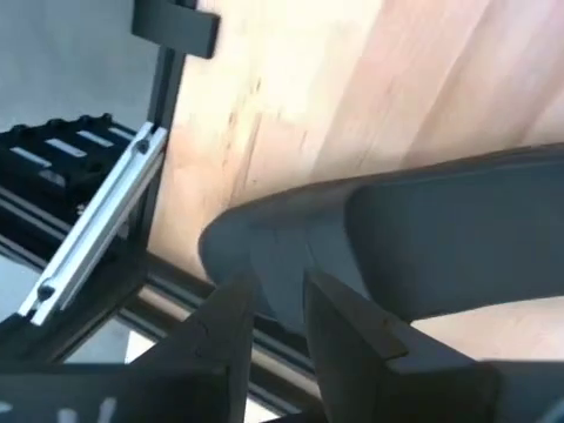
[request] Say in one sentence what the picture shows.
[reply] A large dark object with a rounded end lies on a light wooden surface, with black gripper fingers in front of it and a black frame with a silver metal bar to the left.
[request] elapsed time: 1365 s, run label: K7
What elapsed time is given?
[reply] 1365 s
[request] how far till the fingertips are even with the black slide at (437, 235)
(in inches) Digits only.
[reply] 3.5
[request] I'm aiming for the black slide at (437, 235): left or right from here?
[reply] right
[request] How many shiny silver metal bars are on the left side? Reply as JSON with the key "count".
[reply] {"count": 1}
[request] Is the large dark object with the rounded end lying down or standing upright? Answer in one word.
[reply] Lying
